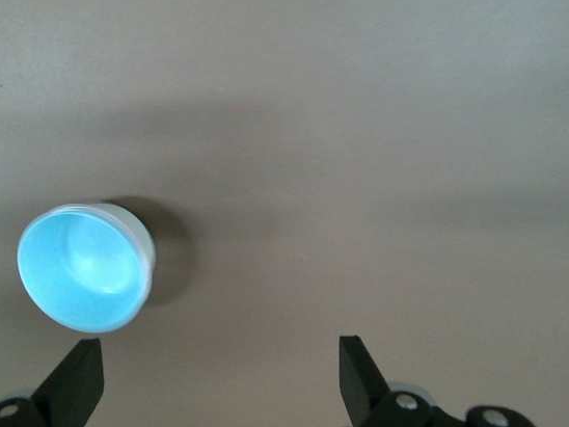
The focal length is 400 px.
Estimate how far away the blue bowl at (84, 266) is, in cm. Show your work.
Real size ≈ 11.5 cm
Edges: (86, 204), (86, 331)
Size in the image = 331 − 204 = 127 px
Distance = focal length × real size ÷ size in the image = 400 × 11.5 ÷ 127 = 36.2 cm
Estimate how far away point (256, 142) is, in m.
0.36
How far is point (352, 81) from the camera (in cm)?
33.6
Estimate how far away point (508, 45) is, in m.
0.31
